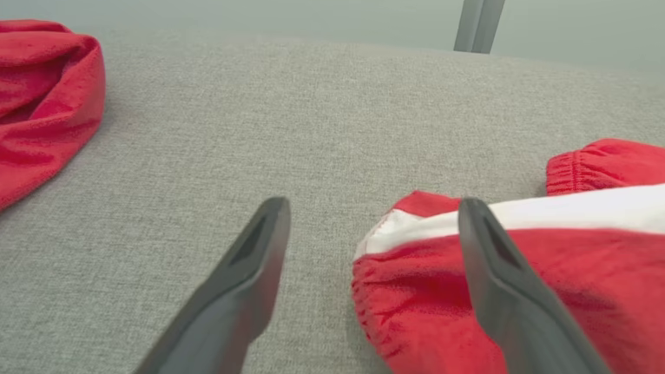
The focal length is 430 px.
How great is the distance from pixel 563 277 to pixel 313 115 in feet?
0.647

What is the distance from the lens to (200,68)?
33.8 centimetres

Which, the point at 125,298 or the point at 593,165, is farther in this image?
the point at 593,165

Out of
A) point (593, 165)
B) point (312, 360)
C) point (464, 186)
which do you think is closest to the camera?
point (312, 360)

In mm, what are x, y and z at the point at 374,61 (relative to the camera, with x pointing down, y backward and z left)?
(-111, -373, -37)

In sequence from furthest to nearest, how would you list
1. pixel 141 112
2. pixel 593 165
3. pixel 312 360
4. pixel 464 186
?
pixel 141 112
pixel 464 186
pixel 593 165
pixel 312 360

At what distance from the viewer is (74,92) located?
0.786ft

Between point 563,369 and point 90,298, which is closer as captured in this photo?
point 563,369

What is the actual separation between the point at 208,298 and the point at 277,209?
29 millimetres

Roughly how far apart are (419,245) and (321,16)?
2.094ft

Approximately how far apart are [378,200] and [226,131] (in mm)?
109

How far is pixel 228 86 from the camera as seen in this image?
0.315 metres

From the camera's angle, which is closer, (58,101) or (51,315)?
(51,315)

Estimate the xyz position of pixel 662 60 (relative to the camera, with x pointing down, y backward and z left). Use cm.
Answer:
(-22.3, -69.5, -57.8)

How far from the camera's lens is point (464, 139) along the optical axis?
0.271m

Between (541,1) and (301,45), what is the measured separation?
49.0cm

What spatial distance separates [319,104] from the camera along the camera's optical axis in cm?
29.9

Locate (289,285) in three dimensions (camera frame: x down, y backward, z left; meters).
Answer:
(0.043, -0.187, 0.019)

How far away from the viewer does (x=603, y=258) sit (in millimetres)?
125

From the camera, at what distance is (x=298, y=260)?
196 mm

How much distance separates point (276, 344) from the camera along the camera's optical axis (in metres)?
0.168

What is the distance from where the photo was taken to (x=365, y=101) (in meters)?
0.304

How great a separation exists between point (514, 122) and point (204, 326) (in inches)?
10.84
